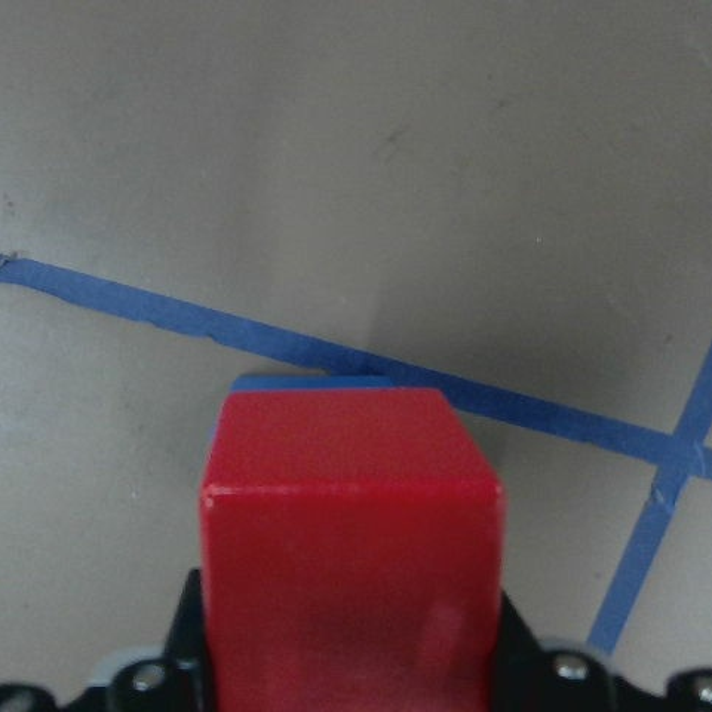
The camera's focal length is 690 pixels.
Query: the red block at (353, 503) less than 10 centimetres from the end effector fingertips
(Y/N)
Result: Y.
